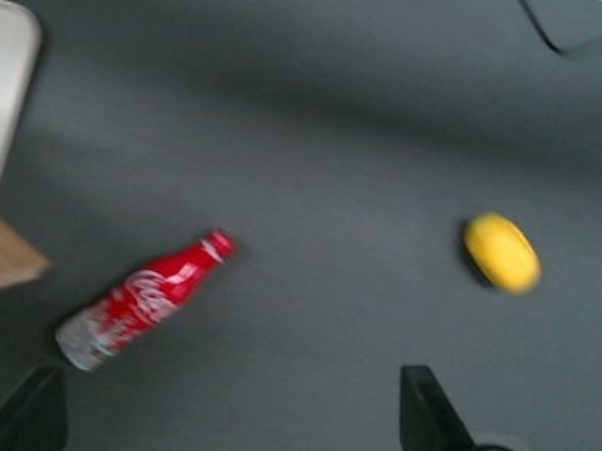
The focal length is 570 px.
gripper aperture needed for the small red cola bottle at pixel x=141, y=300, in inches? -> Around 2.2 in, I'd say.
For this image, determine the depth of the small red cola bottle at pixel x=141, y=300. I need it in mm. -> Roughly 548 mm.
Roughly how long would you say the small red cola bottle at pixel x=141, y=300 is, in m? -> About 0.193 m, I think.
